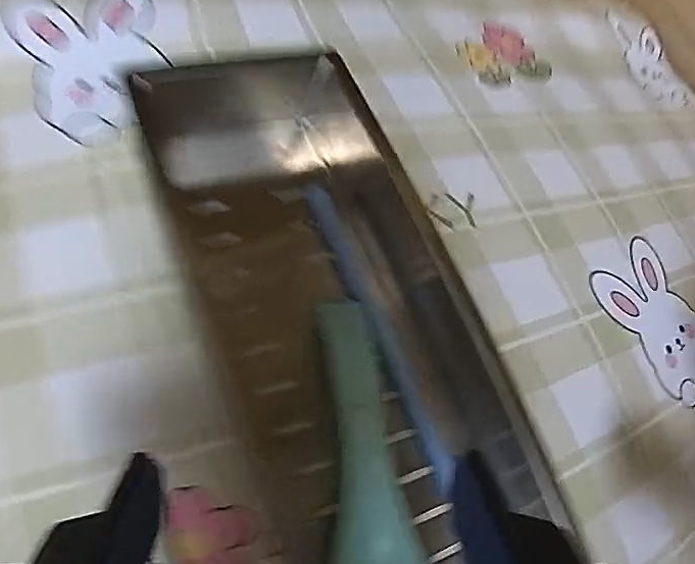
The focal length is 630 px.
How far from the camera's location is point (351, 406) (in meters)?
0.215

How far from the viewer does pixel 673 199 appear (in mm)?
382

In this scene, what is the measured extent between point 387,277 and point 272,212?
0.055 metres

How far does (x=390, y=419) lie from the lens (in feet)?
0.768

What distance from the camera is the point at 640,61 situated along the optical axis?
471 millimetres

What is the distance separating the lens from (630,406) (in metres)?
0.280

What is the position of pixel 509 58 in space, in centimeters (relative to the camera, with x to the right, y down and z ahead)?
(10.9, -14.8, 39.0)

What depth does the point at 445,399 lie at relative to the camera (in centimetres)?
24.5

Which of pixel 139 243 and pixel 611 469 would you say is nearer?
pixel 139 243

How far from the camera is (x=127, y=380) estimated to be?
207mm

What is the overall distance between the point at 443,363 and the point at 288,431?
0.070 m

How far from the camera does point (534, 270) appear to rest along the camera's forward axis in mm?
298

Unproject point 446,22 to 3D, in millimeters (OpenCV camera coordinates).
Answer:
(66, -169, 384)

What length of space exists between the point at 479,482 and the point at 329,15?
309mm

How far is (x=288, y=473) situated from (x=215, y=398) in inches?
1.45

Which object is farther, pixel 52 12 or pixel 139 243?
pixel 52 12

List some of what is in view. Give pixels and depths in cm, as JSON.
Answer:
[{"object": "blue chopstick", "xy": [394, 364], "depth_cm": 24.1}, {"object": "green spoon", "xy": [378, 561], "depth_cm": 19.1}, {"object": "long steel tray", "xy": [268, 133], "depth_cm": 28.2}]

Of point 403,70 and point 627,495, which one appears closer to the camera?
point 627,495
